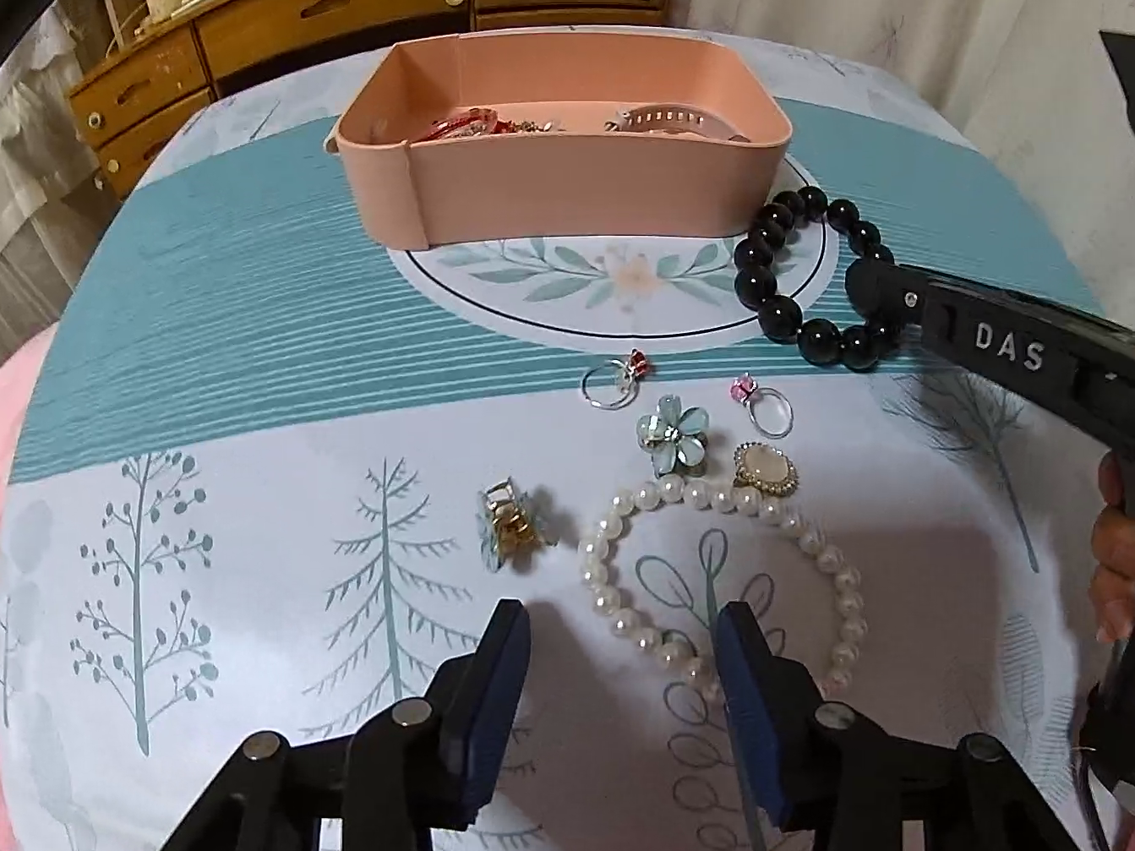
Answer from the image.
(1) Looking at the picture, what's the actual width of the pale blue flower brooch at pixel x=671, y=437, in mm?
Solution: 20 millimetres
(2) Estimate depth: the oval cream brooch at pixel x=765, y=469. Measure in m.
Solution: 0.147 metres
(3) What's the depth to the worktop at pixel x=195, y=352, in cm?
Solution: 15.2 centimetres
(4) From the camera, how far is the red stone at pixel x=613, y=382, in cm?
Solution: 15.7 centimetres
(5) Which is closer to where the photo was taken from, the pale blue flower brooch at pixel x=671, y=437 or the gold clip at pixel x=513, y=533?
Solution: The gold clip
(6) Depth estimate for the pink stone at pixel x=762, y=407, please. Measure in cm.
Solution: 15.8 centimetres
